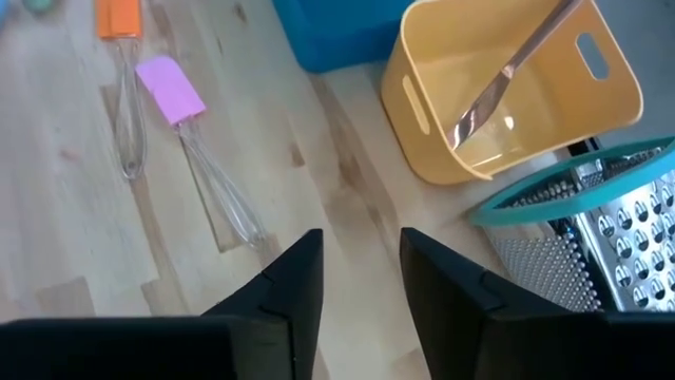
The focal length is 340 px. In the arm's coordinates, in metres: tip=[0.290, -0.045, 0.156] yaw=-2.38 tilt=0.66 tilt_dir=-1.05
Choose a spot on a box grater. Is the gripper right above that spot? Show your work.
Box grater: at (591, 228)
Going straight down, the gripper lands at: (310, 268)
Offset right in the image: about 0.163 m
Offset up in the image: about 0.022 m
Image right, in the arm's axes = (cos(yaw), sin(yaw)) = (cos(-2.38), sin(-2.38)) = (-0.724, -0.690)
Image up, in the arm's axes = (-sin(yaw), cos(yaw)) = (0.690, -0.724)
Move = offset right * image right + offset up * image up = 0.163 * (-0.724, -0.690) + 0.022 * (0.690, -0.724) = (-0.103, -0.128) m
New position = tip + move = (0.290, -0.045) + (-0.103, -0.128) = (0.187, -0.173) m
Length of the move = sqrt((-0.103)^2 + (-0.128)^2) = 0.164 m
Lined up (within 0.02 m)? 0.164 >= 0.02, so no
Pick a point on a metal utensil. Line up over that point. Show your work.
Metal utensil: at (488, 102)
Going straight down, the gripper lands at: (310, 268)
Offset right in the image: about 0.153 m
Offset up in the image: about 0.144 m
Image right, in the arm's axes = (cos(yaw), sin(yaw)) = (cos(-2.38), sin(-2.38)) = (-0.724, -0.690)
Image up, in the arm's axes = (-sin(yaw), cos(yaw)) = (0.690, -0.724)
Move = offset right * image right + offset up * image up = 0.153 * (-0.724, -0.690) + 0.144 * (0.690, -0.724) = (-0.011, -0.210) m
New position = tip + move = (0.290, -0.045) + (-0.011, -0.210) = (0.279, -0.255) m
Length of the move = sqrt((-0.011)^2 + (-0.210)^2) = 0.210 m
Lined up already (within 0.02 m)? 0.210 >= 0.02, so no
